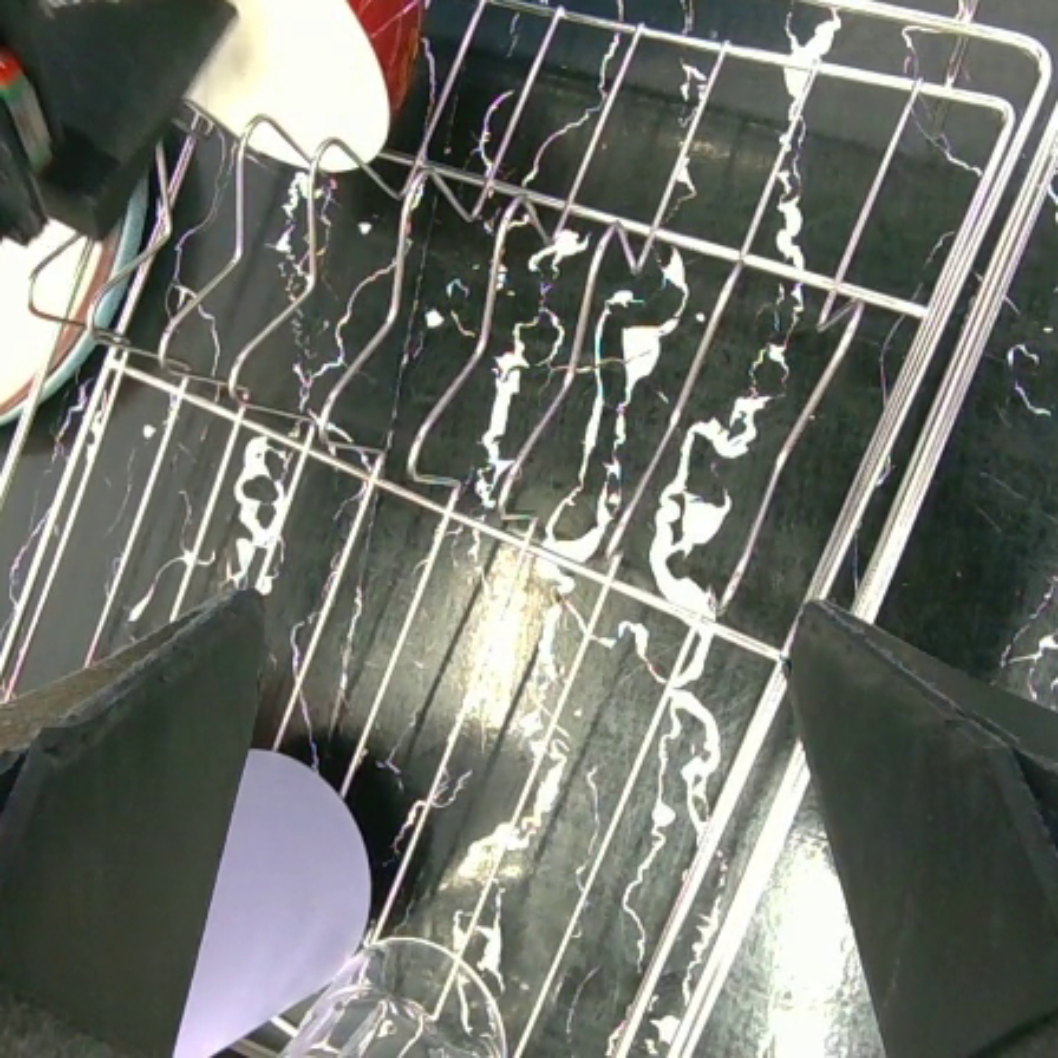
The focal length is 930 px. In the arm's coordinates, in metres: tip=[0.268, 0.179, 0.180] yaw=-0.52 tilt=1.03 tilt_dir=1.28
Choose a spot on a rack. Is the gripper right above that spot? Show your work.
Rack: at (497, 194)
Where the gripper would land: (703, 615)
Offset right in the image ≈ -0.070 m
Offset up in the image ≈ 0.155 m
Image right, in the arm's axes = (cos(yaw), sin(yaw)) = (cos(-0.52), sin(-0.52)) = (0.868, -0.497)
Image up, in the arm's axes = (-sin(yaw), cos(yaw)) = (0.497, 0.868)
Move = offset right × image right + offset up × image up = -0.070 × (0.868, -0.497) + 0.155 × (0.497, 0.868) = (0.016, 0.169) m
Target = tip + move = (0.268, 0.179) + (0.016, 0.169) = (0.284, 0.348) m
Length of the move = √(0.016² + 0.169²) = 0.170 m
Lined up (within 0.02 m)? 0.170 ≥ 0.02, so no
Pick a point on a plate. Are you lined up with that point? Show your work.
Plate: at (8, 355)
Where the gripper would land: (703, 615)
Offset right in the image ≈ -0.287 m
Offset up in the image ≈ 0.111 m
Image right, in the arm's axes = (cos(yaw), sin(yaw)) = (cos(-0.52), sin(-0.52)) = (0.868, -0.497)
Image up, in the arm's axes = (-sin(yaw), cos(yaw)) = (0.497, 0.868)
Move = offset right × image right + offset up × image up = -0.287 × (0.868, -0.497) + 0.111 × (0.497, 0.868) = (-0.194, 0.239) m
Target = tip + move = (0.268, 0.179) + (-0.194, 0.239) = (0.074, 0.418) m
Length of the move = √((-0.194)² + 0.239²) = 0.308 m
Lined up (within 0.02 m)? 0.308 ≥ 0.02, so no
